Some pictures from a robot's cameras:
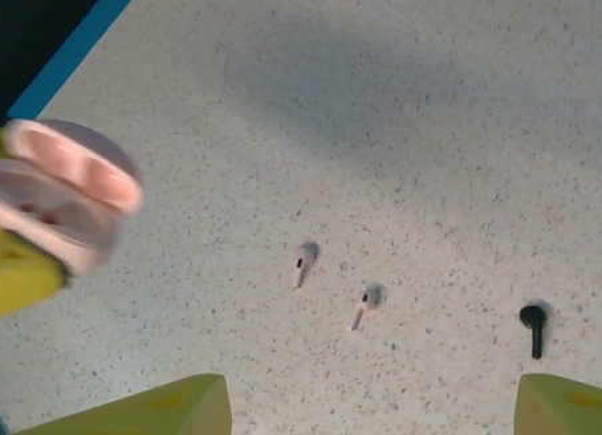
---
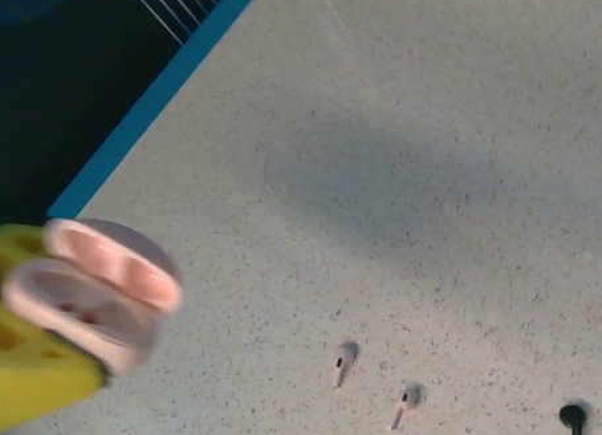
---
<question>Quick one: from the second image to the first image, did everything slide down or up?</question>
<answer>Up.</answer>
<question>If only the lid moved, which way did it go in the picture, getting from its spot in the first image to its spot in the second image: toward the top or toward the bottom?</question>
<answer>Toward the bottom.</answer>
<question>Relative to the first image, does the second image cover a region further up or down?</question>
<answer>Up.</answer>
